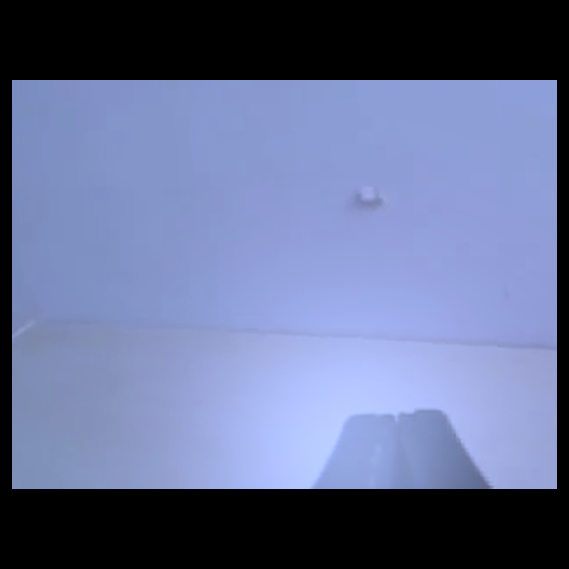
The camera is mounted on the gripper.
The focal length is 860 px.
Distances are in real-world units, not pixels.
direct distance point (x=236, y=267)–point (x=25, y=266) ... 295mm
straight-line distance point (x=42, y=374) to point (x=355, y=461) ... 793mm
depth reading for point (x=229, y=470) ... 609mm
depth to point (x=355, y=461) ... 101mm
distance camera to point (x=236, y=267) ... 736mm
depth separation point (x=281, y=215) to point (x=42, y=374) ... 187mm
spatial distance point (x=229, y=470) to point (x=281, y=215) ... 194mm
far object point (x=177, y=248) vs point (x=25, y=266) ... point (x=25, y=266)
